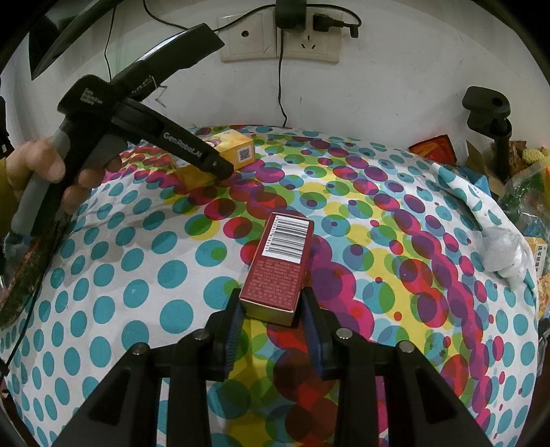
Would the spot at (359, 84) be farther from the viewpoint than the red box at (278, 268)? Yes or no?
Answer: yes
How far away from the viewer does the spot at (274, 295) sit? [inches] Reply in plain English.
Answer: The spot at (274, 295) is at a depth of 3.9 inches.
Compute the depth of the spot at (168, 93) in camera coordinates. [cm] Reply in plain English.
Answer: The spot at (168, 93) lies at roughly 28.0 centimeters from the camera.
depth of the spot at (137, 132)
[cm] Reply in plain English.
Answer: From the lens, the spot at (137, 132) is about 9.8 centimeters away.
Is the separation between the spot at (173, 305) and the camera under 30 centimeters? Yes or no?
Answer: yes
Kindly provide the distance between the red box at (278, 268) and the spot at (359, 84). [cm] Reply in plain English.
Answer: The direct distance between the red box at (278, 268) and the spot at (359, 84) works out to 28.2 centimeters.
